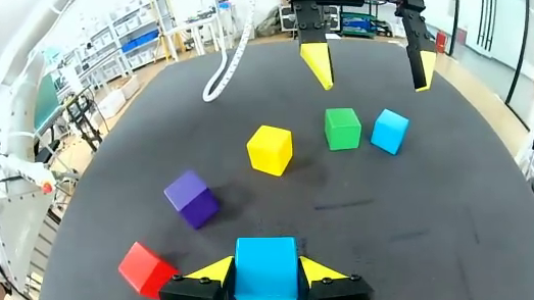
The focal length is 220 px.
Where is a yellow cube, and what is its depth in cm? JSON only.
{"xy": [271, 143], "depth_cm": 18.2}
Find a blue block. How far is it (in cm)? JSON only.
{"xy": [265, 260], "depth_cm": 9.6}
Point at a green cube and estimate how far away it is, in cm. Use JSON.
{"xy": [341, 121], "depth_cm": 19.2}
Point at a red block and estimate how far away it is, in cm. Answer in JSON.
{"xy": [141, 267], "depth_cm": 12.1}
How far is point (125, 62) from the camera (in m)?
3.05
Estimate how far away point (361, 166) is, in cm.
19.2
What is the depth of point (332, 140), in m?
0.20
